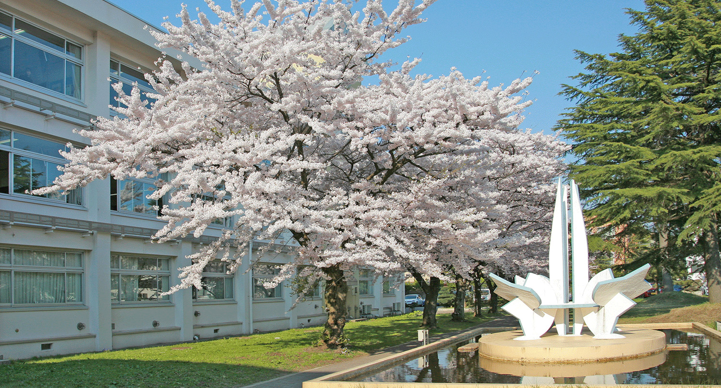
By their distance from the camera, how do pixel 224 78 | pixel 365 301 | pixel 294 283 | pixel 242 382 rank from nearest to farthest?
pixel 242 382 → pixel 224 78 → pixel 294 283 → pixel 365 301

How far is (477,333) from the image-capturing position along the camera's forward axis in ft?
62.8

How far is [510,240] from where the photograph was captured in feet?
50.9

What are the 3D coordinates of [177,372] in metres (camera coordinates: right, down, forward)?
(-3.85, 3.76, 11.76)

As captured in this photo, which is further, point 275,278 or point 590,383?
point 275,278

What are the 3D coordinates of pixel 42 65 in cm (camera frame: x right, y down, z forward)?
(-954, -385, 1669)

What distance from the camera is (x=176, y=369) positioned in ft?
39.6

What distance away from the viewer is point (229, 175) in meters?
12.3

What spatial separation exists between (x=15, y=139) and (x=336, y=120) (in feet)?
30.0

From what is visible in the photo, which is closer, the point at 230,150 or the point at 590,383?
the point at 590,383

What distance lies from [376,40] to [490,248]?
655 cm

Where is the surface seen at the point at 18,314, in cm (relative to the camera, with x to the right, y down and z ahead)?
(-916, 322, 1495)

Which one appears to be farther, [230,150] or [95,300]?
[95,300]

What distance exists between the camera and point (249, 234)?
44.9 ft

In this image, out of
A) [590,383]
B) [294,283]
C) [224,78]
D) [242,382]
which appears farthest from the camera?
[294,283]

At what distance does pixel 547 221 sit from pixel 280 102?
15.8m

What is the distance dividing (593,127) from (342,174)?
12483mm

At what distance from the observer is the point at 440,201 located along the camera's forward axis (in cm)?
1472

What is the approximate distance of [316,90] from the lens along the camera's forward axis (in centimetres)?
1378

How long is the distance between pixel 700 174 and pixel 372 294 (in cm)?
2251

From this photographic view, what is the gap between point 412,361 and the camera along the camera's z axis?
1248 cm

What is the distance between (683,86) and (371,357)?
16033 millimetres

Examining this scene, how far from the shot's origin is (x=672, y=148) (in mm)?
22117
